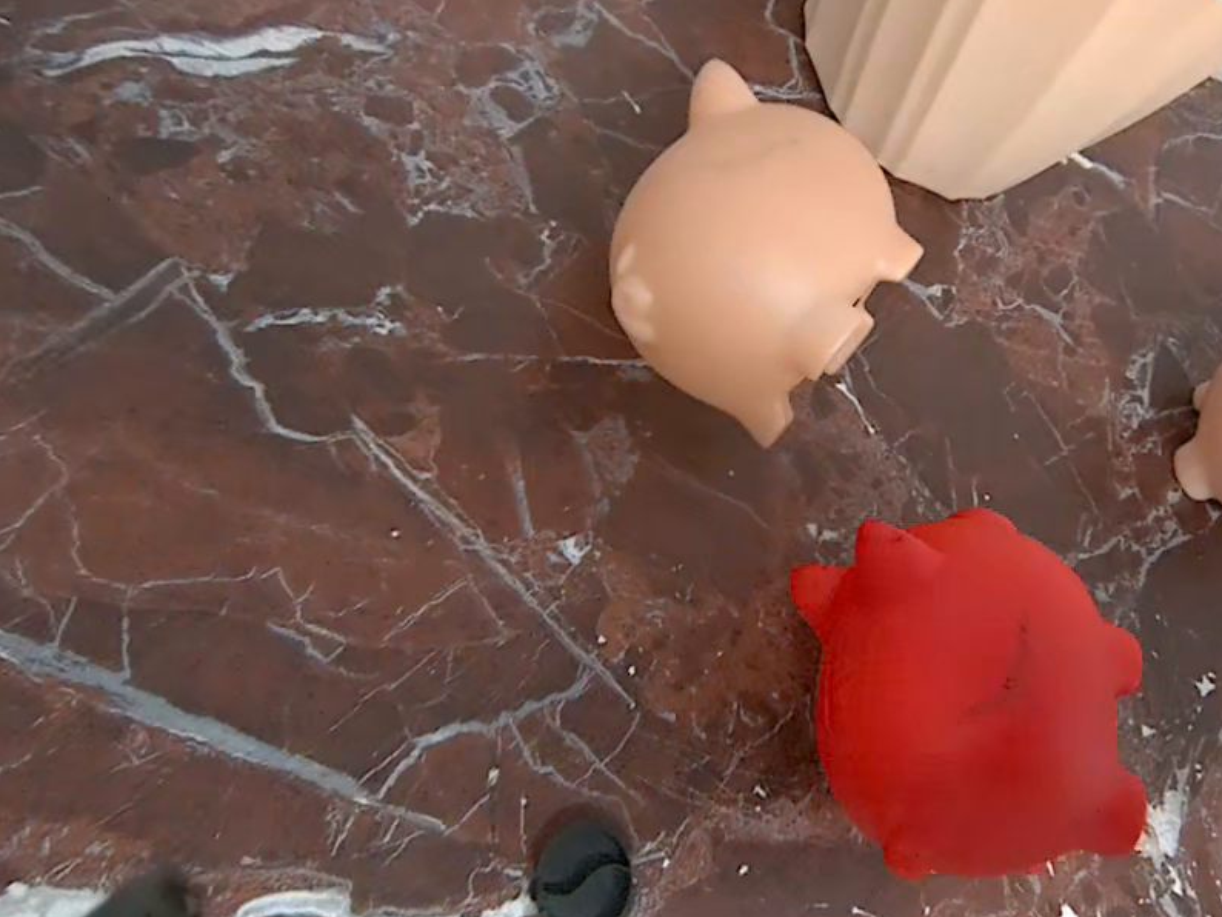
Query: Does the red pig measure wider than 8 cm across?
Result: yes
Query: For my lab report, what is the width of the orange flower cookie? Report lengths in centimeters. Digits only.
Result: not found
